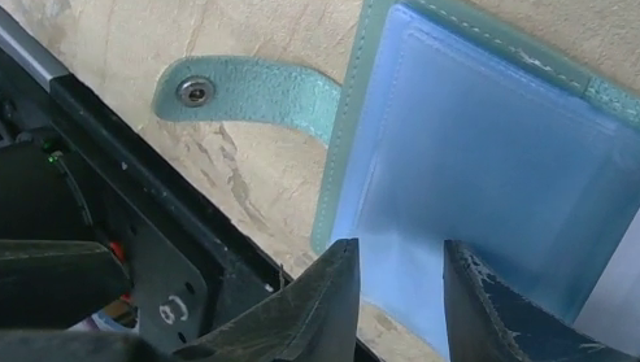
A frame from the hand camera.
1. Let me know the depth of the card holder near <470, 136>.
130 millimetres
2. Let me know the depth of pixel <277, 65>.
165 millimetres
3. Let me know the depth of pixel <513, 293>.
98 millimetres
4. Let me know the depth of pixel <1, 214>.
257 millimetres
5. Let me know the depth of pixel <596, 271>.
117 millimetres
